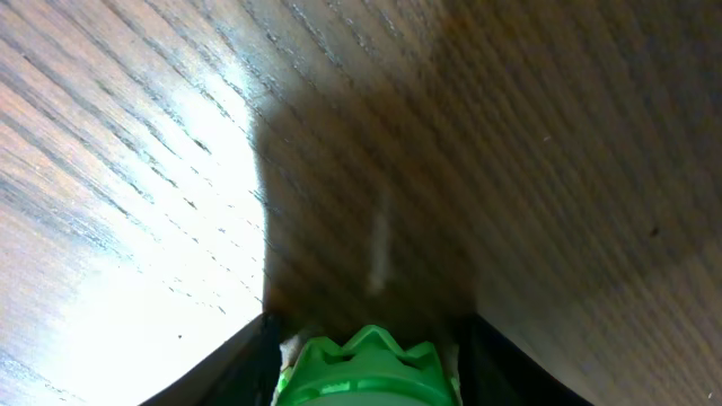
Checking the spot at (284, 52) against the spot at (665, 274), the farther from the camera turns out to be the spot at (665, 274).
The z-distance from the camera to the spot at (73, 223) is 83 mm.
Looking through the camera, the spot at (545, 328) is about 96 mm away.
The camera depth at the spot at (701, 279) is 88 mm.
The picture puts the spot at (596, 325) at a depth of 95 mm.
